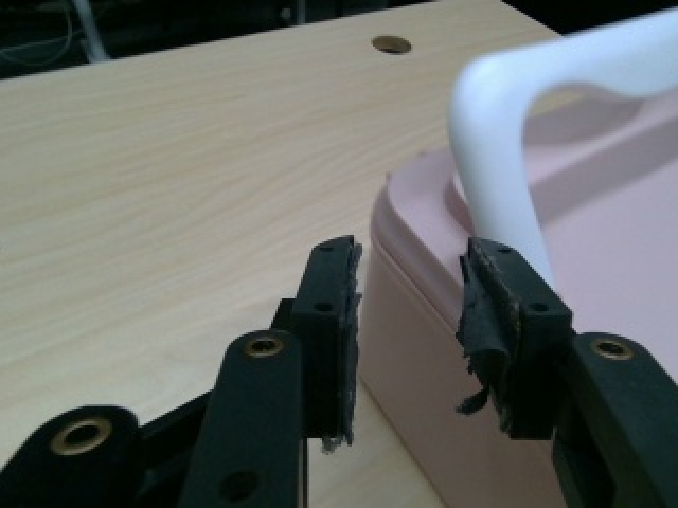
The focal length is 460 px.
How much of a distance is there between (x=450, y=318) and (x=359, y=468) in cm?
12.9

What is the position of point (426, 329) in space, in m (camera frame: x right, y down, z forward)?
(0.035, 0.030, 0.181)

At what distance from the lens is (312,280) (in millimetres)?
85

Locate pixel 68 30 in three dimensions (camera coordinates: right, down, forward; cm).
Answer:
(-95.7, -79.5, 169.9)

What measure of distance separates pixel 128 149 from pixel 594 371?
1.361 feet

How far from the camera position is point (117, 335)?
0.290 m

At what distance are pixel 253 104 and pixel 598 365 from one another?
443 millimetres

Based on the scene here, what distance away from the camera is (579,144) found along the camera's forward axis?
8.28 inches

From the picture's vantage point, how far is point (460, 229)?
0.538ft

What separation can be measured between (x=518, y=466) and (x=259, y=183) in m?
0.290

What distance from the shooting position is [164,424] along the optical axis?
6.6 centimetres

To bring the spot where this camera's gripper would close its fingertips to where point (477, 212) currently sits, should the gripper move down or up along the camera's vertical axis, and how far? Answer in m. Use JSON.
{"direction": "up", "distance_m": 0.020}

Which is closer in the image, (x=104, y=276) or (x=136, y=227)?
(x=104, y=276)

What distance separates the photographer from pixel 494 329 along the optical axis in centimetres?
8.1

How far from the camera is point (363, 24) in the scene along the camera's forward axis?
591mm

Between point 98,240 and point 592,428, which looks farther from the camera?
point 98,240

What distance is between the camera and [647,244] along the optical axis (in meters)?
0.174

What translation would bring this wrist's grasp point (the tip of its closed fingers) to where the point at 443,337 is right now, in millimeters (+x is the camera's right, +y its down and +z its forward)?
(22, 24, 60)

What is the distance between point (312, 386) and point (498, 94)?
0.101 m

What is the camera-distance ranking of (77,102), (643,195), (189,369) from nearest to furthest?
(643,195) < (189,369) < (77,102)

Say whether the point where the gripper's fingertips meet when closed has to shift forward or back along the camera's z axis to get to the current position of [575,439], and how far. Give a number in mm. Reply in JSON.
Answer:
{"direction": "back", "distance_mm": 45}

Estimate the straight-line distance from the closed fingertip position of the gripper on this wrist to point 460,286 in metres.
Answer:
0.044

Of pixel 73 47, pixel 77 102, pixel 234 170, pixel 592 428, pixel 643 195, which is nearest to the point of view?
pixel 592 428

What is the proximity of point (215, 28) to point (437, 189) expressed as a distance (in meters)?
1.993

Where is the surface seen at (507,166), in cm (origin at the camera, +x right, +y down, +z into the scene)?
(4.9, -2.6, 13.0)

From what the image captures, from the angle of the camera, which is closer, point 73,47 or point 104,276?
point 104,276

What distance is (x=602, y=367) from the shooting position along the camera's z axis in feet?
0.205
